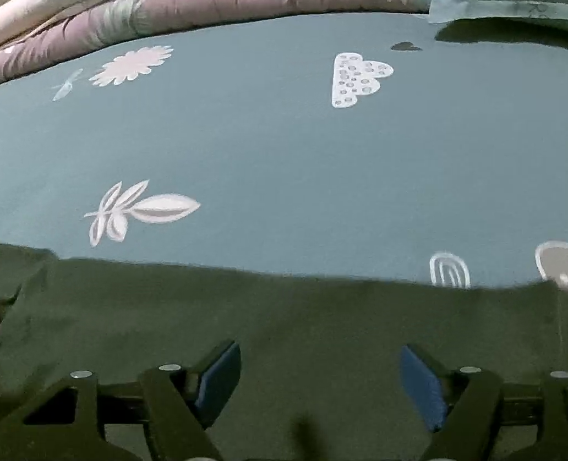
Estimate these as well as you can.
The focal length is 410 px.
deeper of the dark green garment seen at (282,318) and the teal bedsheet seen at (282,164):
teal bedsheet
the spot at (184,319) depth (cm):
25.7
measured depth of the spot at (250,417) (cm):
20.5
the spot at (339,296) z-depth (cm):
24.7
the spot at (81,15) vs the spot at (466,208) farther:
spot at (81,15)
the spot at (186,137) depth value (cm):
41.4
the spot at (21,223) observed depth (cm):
38.4
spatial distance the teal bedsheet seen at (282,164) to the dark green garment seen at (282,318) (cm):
15.4
